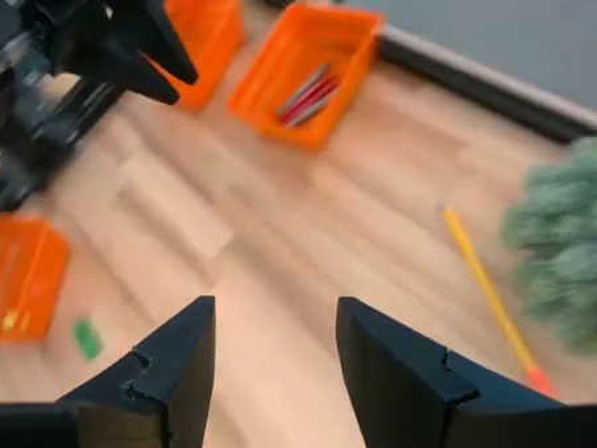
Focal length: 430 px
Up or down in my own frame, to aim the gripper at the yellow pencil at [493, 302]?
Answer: down
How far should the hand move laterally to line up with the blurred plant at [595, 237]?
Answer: 18.8 centimeters to the right
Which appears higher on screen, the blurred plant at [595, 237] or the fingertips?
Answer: the blurred plant at [595, 237]
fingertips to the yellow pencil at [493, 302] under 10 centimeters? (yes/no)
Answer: no
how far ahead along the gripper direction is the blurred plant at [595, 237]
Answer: about 12.7 centimeters
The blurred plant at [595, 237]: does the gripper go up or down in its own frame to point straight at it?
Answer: down
